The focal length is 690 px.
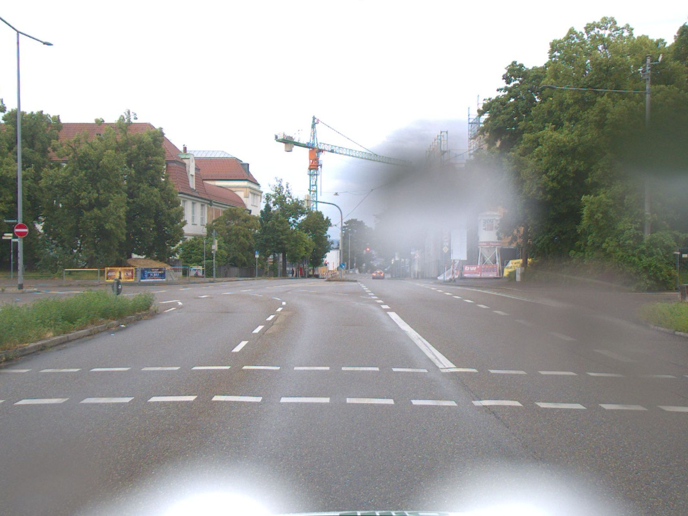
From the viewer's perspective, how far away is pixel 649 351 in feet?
40.5

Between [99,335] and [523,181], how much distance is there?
1199 inches

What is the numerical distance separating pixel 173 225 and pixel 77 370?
51.8m

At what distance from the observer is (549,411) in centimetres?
711

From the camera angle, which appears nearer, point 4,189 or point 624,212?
point 624,212

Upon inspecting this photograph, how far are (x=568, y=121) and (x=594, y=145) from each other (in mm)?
3192

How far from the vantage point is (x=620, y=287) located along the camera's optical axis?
33.6m

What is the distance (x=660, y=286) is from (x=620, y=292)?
2409 millimetres

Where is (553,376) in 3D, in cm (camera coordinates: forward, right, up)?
(934, 283, -152)

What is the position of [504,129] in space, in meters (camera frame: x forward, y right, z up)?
(44.93, 10.45, 7.98)

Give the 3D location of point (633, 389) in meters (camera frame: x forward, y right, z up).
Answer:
(8.46, 3.55, -1.54)

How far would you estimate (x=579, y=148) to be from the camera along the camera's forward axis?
37.4m

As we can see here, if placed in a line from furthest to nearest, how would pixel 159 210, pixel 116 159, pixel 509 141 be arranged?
pixel 159 210, pixel 116 159, pixel 509 141

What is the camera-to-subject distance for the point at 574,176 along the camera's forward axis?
43.3 meters

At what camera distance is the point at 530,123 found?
42.5 m

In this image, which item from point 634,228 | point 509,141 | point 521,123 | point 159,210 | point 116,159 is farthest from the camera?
point 159,210

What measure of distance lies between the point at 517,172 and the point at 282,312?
2425 centimetres

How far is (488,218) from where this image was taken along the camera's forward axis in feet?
232

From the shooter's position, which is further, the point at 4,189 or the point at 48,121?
the point at 48,121

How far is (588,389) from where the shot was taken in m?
8.34

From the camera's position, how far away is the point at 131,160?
59397mm

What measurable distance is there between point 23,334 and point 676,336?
13.1m

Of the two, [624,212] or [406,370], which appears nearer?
[406,370]
